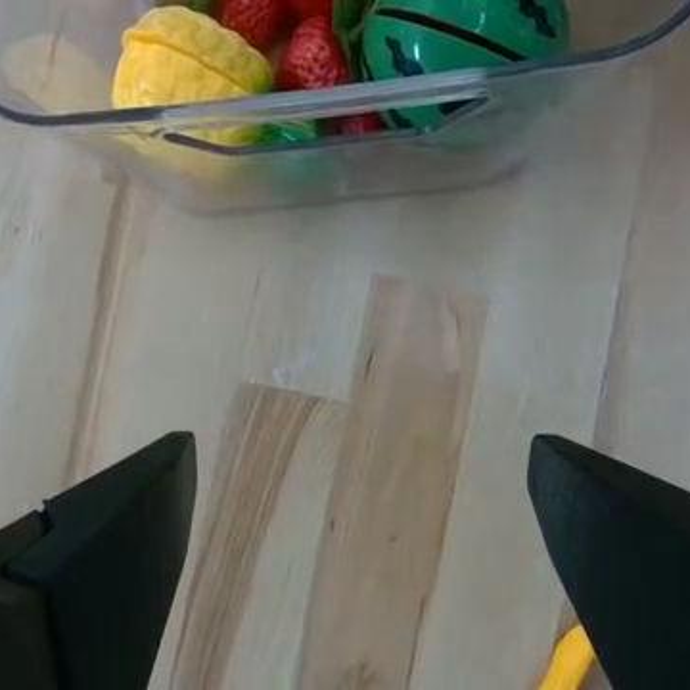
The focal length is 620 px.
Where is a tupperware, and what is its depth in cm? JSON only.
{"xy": [27, 50], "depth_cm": 24.9}
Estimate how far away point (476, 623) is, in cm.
22.0
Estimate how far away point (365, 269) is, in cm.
23.0
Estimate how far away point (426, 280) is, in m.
0.228
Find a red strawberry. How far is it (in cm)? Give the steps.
Location: (313, 68)
Endpoints: (282, 54), (339, 50)
Apparent size = sqrt((339 - 282)**2 + (54 - 50)**2) = 57 px
Real size ~ 2.0 cm
Distance = focal length * real size / apparent size = 620 * 2.0 / 57 = 21.8 cm
